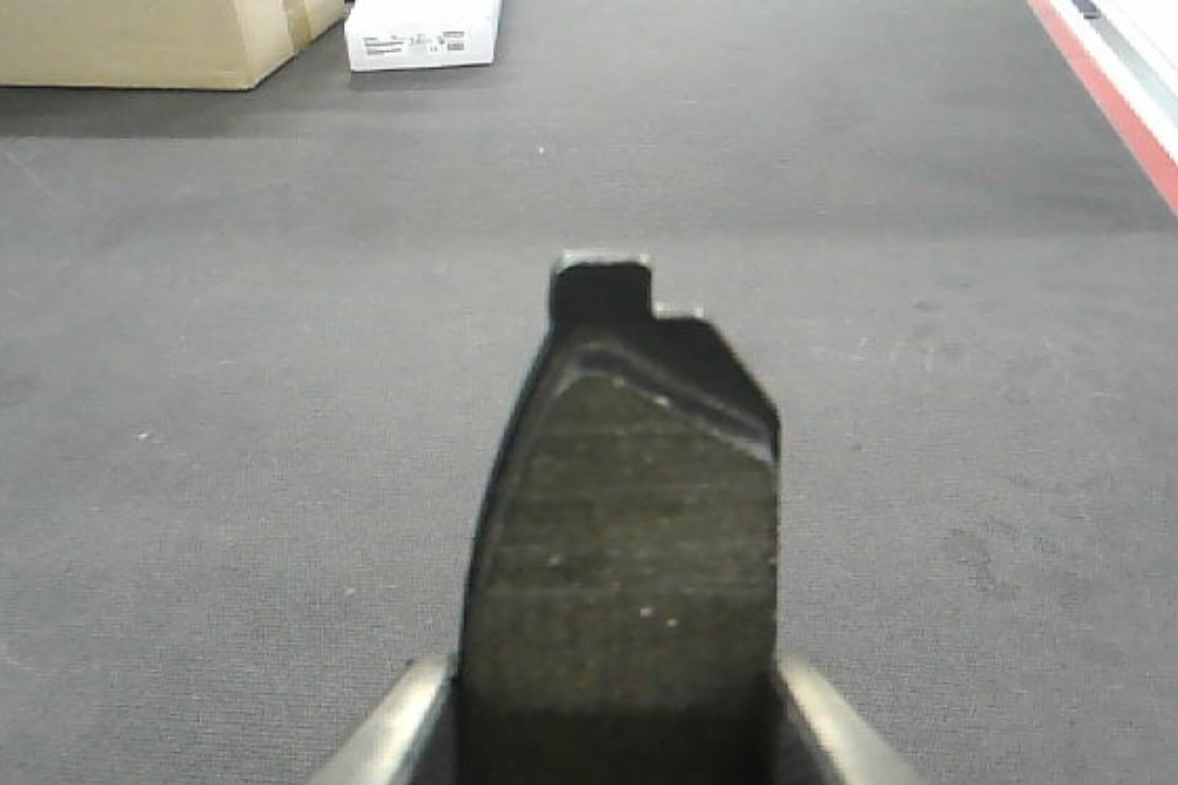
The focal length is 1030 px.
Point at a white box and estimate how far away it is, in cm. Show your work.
Position in the image: (389, 32)
Opposite edges: (347, 35), (496, 35)
Apparent span = 496 − 347 = 149 px
Physical span ≈ 13.9 cm
Depth = focal length × physical span / apparent span = 1030 × 13.9 / 149 = 96.1 cm
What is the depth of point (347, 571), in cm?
46.0
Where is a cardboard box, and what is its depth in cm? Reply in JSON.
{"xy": [76, 43], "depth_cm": 96.0}
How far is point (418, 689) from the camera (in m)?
0.113
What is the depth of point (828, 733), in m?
0.102
